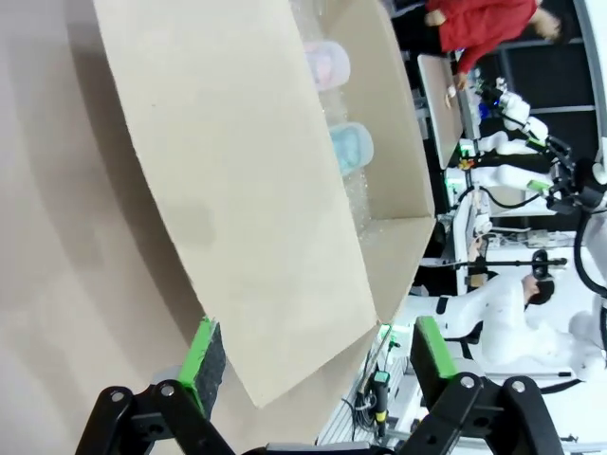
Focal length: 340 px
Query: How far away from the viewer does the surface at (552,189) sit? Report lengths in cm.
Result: 49.8 centimeters
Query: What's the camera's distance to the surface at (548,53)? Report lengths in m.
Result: 3.032 meters
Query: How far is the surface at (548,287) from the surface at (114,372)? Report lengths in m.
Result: 2.073 meters
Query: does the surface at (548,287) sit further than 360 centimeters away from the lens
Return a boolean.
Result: false
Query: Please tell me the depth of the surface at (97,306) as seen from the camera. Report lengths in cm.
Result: 19.0 centimeters
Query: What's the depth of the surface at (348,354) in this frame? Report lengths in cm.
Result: 46.4 centimeters
